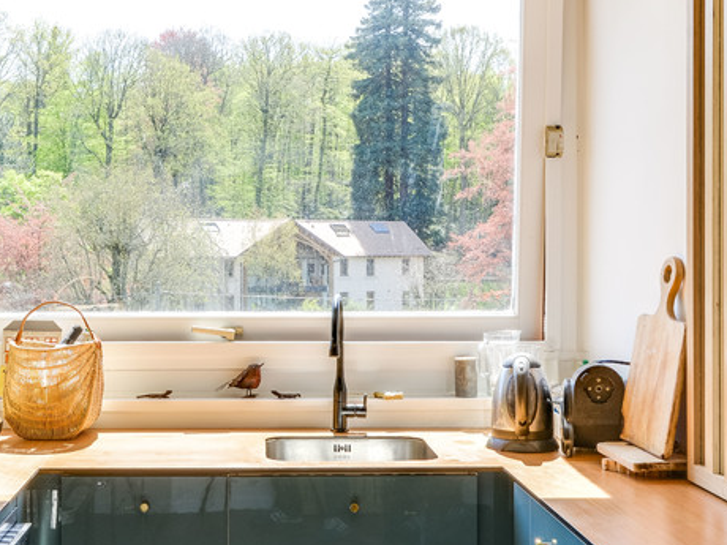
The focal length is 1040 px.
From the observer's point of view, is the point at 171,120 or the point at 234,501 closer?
the point at 234,501

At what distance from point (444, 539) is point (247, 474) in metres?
0.50

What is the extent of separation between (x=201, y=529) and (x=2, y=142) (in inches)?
56.2

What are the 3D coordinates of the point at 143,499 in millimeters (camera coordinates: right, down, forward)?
(-532, 549, 2468)

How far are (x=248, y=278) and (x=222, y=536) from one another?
3.22ft

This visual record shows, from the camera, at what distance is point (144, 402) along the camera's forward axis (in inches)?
119

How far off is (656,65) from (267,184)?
1.19 m

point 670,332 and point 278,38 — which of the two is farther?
point 278,38

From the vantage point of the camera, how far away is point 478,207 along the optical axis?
333cm

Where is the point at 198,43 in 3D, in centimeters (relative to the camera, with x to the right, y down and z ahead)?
(-52, -72, 322)

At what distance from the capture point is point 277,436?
9.71 feet

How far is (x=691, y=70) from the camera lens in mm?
2454

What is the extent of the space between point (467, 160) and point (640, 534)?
1.57 metres

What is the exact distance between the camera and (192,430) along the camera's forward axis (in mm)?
3005

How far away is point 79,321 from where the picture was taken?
3169 mm

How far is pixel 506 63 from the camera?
10.9 feet

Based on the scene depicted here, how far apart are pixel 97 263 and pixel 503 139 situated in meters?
1.33

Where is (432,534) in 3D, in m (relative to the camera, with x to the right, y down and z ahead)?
(0.16, 0.63, 2.55)

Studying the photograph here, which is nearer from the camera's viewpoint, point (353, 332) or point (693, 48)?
point (693, 48)

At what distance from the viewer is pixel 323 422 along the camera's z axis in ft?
10.1

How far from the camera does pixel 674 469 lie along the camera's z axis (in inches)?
98.3
